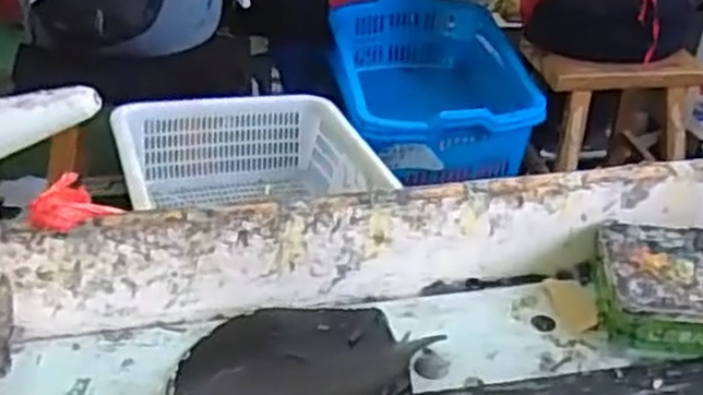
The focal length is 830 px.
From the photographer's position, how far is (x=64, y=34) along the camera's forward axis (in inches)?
61.11

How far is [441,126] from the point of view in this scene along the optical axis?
1659 mm

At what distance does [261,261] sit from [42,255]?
0.15 m

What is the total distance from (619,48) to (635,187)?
1.18 metres

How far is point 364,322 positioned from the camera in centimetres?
64.1

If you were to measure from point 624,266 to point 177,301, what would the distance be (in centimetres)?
34.7

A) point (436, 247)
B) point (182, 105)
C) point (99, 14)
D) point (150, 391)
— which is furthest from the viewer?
point (99, 14)

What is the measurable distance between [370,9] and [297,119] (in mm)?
726

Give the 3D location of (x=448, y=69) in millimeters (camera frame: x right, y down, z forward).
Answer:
(251, -332, 2129)

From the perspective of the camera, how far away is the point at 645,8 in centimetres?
170.4

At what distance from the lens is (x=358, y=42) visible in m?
2.08

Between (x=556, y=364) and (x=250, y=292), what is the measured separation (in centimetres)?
23.9

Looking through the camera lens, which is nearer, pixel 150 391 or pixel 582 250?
pixel 150 391

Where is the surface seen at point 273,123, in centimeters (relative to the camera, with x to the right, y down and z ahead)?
(-12.9, -12.4, 140.2)

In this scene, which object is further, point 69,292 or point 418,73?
point 418,73

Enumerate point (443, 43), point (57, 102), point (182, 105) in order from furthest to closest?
point (443, 43) > point (182, 105) > point (57, 102)

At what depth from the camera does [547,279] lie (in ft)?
2.27

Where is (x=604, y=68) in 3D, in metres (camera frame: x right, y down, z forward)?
(0.565, -0.289, 1.814)

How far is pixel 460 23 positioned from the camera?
2086 mm

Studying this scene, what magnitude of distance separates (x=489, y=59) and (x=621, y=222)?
54.90 inches

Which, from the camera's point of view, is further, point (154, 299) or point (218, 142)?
point (218, 142)

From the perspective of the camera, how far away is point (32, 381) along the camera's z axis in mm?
589

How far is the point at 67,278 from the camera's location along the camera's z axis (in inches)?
24.25
